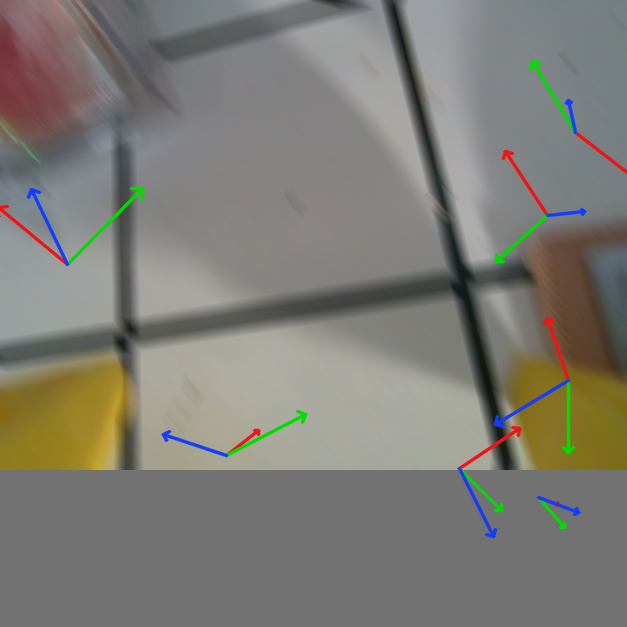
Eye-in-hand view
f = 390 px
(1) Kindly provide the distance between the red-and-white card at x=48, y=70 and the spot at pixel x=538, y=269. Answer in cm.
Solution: Close to 15.3 cm.
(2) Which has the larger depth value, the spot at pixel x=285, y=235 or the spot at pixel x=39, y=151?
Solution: The spot at pixel x=39, y=151 is deeper.
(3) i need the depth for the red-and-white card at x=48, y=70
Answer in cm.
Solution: It's 11.9 cm away.
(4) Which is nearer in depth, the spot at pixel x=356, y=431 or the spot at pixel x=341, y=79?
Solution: The spot at pixel x=356, y=431 sits closer.
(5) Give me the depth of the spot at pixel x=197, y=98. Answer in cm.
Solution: About 13.4 cm from the camera.
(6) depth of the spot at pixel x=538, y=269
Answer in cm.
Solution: The camera is 9.9 cm from the spot at pixel x=538, y=269.
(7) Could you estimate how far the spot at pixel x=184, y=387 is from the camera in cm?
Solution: It's roughly 11.0 cm from the lens.
